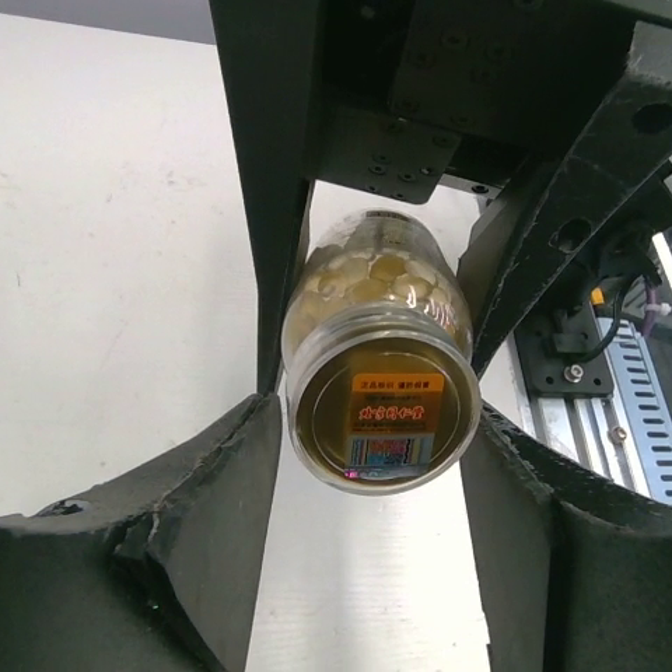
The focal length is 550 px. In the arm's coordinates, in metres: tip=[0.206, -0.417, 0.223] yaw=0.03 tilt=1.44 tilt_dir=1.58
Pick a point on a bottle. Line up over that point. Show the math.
Bottle: at (384, 399)
Going straight down, the gripper lands at: (367, 407)
Offset right in the image ≈ -0.003 m
Offset up in the image ≈ -0.016 m
Image right, in the arm's axes = (cos(yaw), sin(yaw)) = (cos(0.03), sin(0.03)) = (1.000, 0.030)
Image up, in the arm's axes = (-sin(yaw), cos(yaw)) = (-0.030, 1.000)
Move = offset right × image right + offset up × image up = -0.003 × (1.000, 0.030) + (-0.016) × (-0.030, 1.000) = (-0.003, -0.016) m
Goal = tip + move = (0.206, -0.417) + (-0.003, -0.016) = (0.203, -0.433) m
Distance to move = √((-0.003)² + (-0.016)²) = 0.016 m
Lined up before moving (within 0.02 m)? 0.016 < 0.02, so yes
